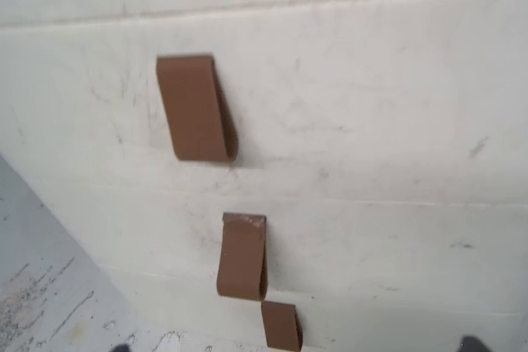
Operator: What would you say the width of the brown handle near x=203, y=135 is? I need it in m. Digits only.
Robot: 0.021
